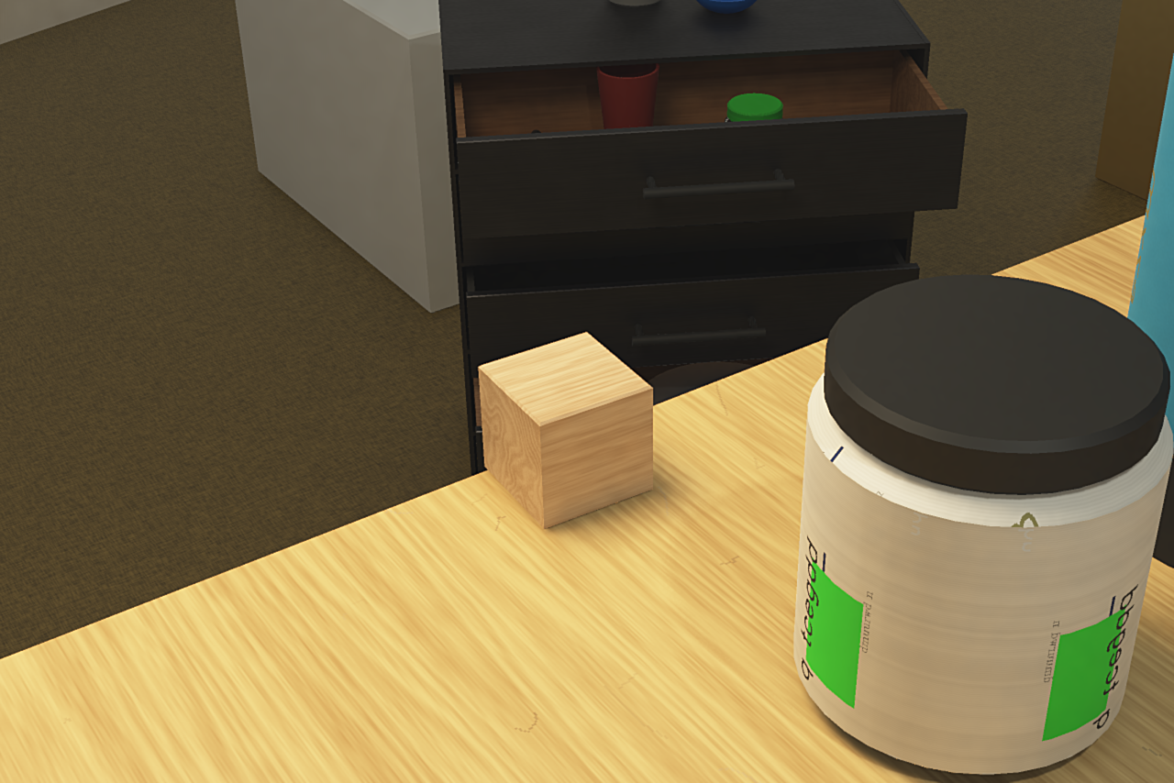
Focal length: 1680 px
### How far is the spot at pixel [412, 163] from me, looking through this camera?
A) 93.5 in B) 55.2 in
A

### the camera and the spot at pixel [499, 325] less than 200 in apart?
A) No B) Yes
B

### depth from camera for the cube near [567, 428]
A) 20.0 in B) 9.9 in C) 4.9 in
A

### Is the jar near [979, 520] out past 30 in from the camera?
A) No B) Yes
A

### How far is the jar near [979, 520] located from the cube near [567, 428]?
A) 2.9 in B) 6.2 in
B

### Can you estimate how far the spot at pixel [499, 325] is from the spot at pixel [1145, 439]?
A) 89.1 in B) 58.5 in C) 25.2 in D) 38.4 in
B

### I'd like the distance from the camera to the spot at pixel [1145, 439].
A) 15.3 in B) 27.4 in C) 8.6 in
A

